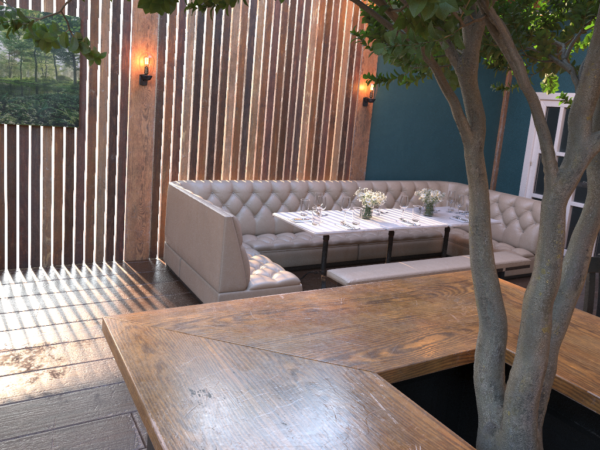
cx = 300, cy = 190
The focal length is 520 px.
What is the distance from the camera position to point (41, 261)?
5103 mm

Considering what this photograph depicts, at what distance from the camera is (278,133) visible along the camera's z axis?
5979 mm

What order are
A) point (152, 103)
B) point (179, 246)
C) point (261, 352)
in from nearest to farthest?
point (261, 352) < point (179, 246) < point (152, 103)

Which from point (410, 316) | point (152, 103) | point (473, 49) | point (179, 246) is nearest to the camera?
point (473, 49)

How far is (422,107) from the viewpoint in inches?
278

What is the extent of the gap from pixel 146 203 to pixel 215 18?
2044 millimetres

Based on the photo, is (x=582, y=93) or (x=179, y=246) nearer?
(x=582, y=93)

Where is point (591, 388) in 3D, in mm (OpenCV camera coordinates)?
(838, 570, 1490)

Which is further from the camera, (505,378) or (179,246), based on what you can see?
(179,246)

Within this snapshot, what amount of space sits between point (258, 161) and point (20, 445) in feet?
12.6

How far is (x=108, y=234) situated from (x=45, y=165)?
2.95 ft

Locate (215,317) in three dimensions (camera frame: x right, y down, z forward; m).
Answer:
(-0.29, 0.43, 1.75)

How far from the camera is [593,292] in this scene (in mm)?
2971

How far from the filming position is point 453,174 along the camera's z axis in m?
7.62

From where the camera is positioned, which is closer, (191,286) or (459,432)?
(459,432)

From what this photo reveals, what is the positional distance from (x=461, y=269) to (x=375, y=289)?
2.89m

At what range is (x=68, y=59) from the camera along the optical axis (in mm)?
4682

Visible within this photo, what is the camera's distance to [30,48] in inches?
178

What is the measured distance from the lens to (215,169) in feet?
18.6

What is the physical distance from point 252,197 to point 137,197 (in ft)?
3.93

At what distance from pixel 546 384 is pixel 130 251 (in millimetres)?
4644

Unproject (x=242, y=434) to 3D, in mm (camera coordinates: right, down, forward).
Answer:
(-126, 541, 1148)

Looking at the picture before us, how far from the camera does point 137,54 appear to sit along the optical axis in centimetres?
504
